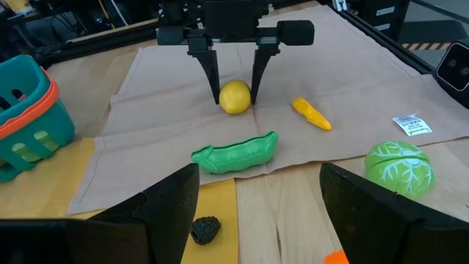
end effector lateral offset to the green pea pod at column 234, row 152:
left: 1.3 cm
gripper tip distance to the small white tag at column 408, row 125:
23.4 cm
